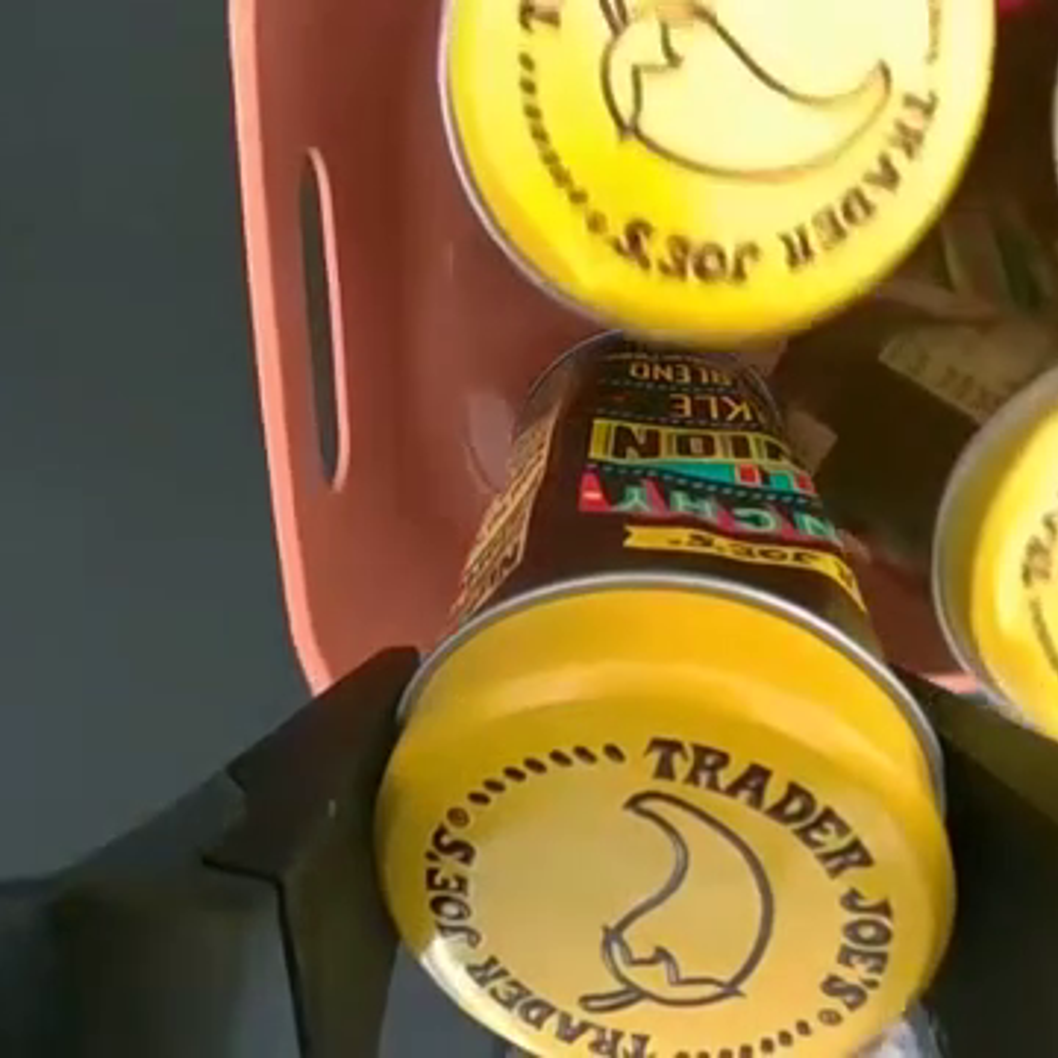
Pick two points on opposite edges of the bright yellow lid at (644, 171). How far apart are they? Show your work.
Physical size: about 4.5 cm
Edges: (462, 171), (959, 171)
Size in pixels = 959 - 462 = 497 px
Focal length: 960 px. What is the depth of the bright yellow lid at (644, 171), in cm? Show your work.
Distance = focal length * physical size / size in pixels = 960 * 4.5 / 497 = 8.7 cm
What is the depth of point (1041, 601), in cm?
10.7
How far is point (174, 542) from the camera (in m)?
0.208
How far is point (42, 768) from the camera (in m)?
0.225
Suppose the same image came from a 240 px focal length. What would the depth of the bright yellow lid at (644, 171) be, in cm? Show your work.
Distance = focal length * physical size / size in pixels = 240 * 4.5 / 497 = 2.2 cm
